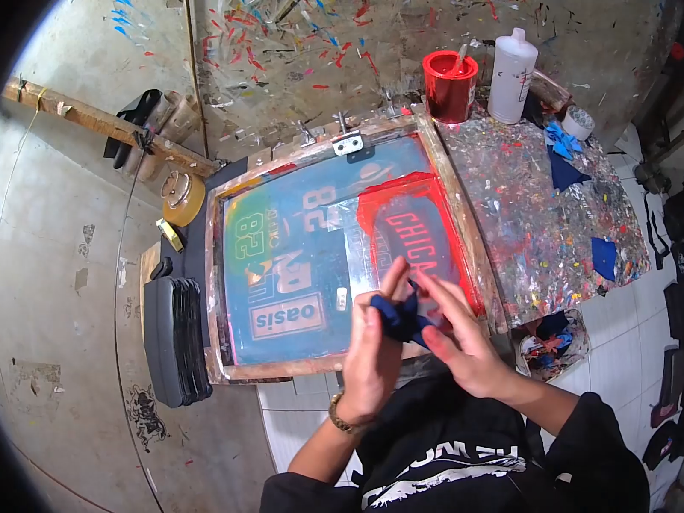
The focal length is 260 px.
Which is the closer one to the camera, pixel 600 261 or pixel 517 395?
pixel 517 395

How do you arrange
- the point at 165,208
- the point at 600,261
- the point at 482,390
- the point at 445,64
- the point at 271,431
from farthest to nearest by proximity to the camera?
the point at 271,431, the point at 165,208, the point at 445,64, the point at 600,261, the point at 482,390

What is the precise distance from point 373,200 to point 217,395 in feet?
3.411

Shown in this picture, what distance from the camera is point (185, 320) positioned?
0.516 meters

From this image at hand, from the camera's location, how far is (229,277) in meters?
0.558

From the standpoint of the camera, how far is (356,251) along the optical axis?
0.482 metres

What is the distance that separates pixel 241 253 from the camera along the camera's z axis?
0.564 meters

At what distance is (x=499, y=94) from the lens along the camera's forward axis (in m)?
0.397

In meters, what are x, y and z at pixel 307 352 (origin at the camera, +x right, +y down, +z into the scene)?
(-0.066, 0.176, 0.463)

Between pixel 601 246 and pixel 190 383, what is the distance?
91.8cm

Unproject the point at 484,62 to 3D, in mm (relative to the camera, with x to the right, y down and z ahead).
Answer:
(321, -472, 434)

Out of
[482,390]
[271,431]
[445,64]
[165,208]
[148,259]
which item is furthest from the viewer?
[271,431]

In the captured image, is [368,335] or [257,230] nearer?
[368,335]

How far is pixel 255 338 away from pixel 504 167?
61.3 cm

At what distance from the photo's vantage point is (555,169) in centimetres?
39.9

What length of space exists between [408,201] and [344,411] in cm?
37.6

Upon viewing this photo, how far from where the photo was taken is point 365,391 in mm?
219

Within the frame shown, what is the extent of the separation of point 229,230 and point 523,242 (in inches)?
24.77

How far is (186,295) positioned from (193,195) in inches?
10.94

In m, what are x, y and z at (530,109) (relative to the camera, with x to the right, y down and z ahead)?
(0.436, -0.359, 0.435)

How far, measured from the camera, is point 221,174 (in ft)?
2.236

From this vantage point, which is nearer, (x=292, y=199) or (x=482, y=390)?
(x=482, y=390)

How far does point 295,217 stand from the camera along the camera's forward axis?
0.544 metres
